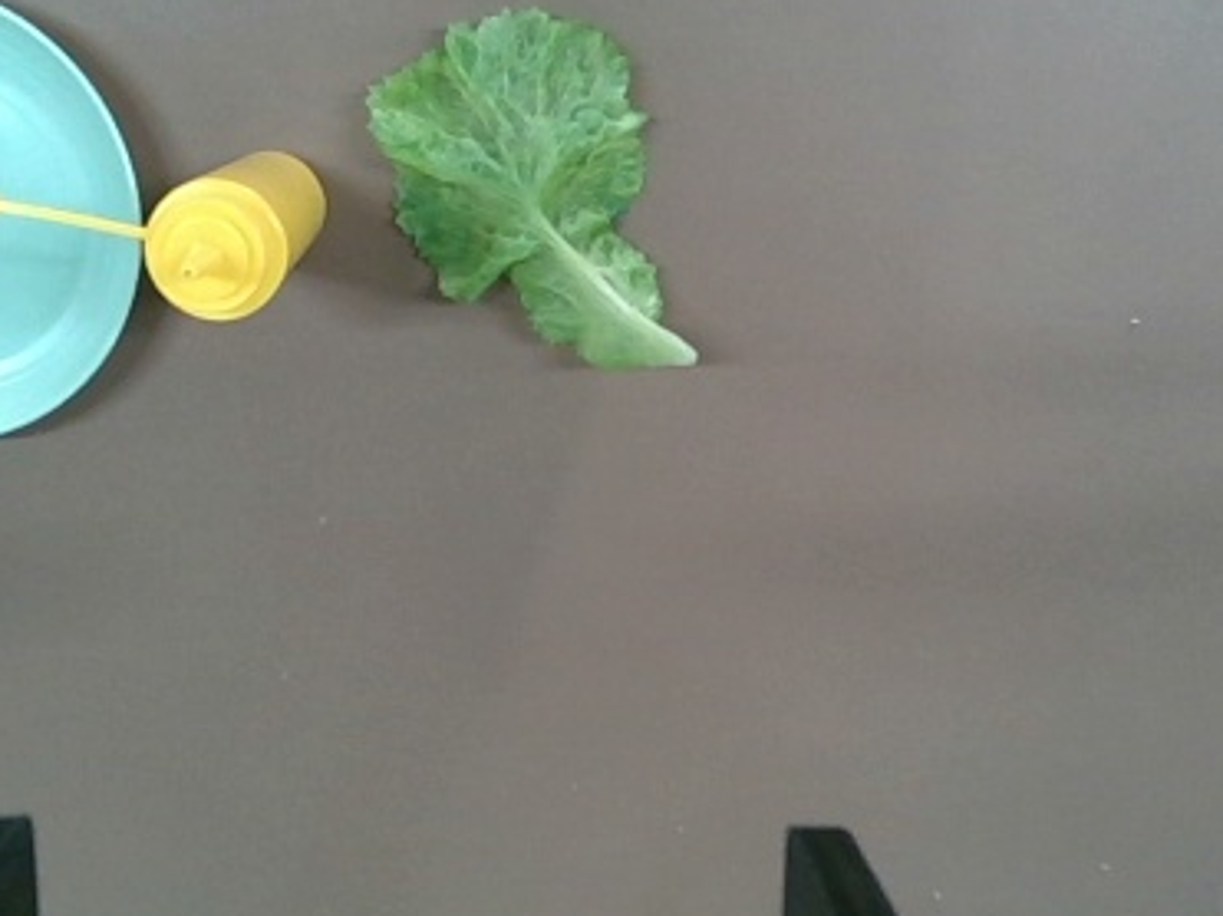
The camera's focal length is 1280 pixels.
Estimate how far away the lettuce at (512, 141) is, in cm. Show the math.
Physical size ≈ 14.1 cm
Edge pixels: (485, 18), (556, 343)
Apparent size = √((556 − 485)² + (343 − 18)²) = 333 px
Distance from the camera = focal length × physical size ÷ apparent size = 1280 × 14.1 ÷ 333 = 54.2 cm
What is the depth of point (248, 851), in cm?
64.1
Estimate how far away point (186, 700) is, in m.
0.621
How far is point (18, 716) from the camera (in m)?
0.625
